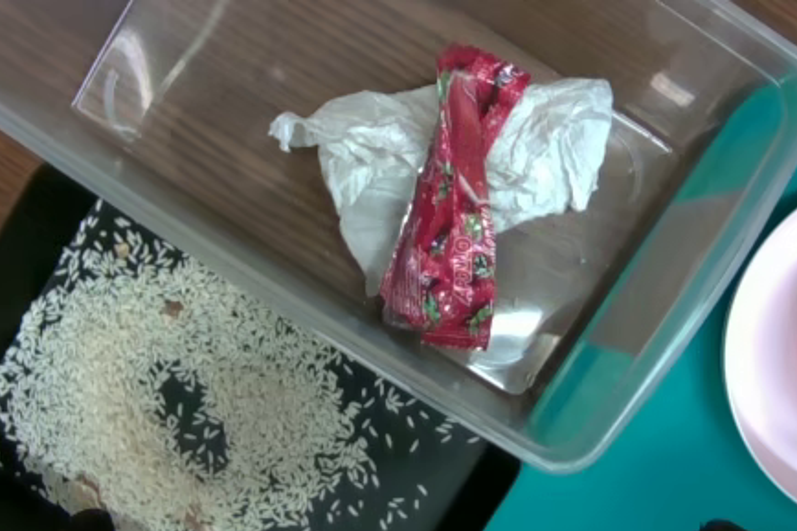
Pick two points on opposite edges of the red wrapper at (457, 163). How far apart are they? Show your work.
Actual size ≈ 13.2 cm
Endpoints: (430, 342), (475, 48)
Apparent size = √((475 − 430)² + (342 − 48)²) = 297 px
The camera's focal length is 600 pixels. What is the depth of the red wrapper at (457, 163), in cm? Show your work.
Depth = focal length × actual size / apparent size = 600 × 13.2 / 297 = 26.7 cm
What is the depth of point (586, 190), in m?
0.28
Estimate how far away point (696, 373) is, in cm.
32.0
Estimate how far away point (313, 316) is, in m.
0.23
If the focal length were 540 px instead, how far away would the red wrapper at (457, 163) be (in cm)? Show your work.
Depth = focal length × actual size / apparent size = 540 × 13.2 / 297 = 24.0 cm
